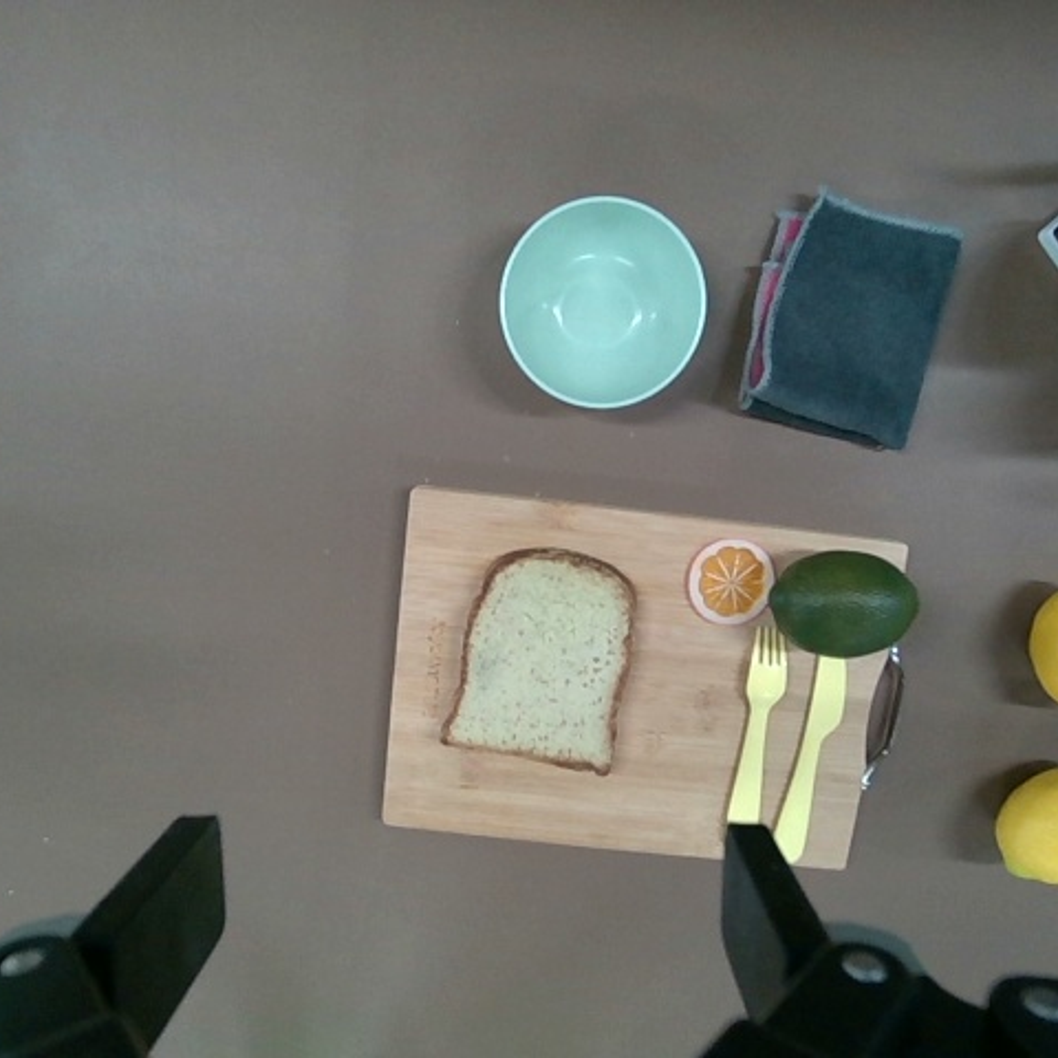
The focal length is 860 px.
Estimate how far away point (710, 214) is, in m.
0.536
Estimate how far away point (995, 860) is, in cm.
61.1
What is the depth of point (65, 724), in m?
0.592
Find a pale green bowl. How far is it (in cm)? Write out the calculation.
Pixel: (602, 281)
Opposite edges: (603, 197), (603, 406)
Size in pixels = 406 - 197 = 209 px
Physical size: about 12.0 cm
Depth = focal length * physical size / size in pixels = 860 * 12.0 / 209 = 49.4 cm
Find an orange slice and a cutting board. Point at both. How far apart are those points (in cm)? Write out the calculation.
Orange slice: pixel (730, 574), depth: about 55.6 cm
Cutting board: pixel (660, 803), depth: about 58.9 cm
Offset in the image plane: about 16.5 cm
Depth offset = 58.9 - 55.6 = 3.3 cm
Straight-line distance = sqrt(offset in the image plane^2 + depth offset^2) = sqrt(16.5^2 + 3.3^2) = 16.8 cm
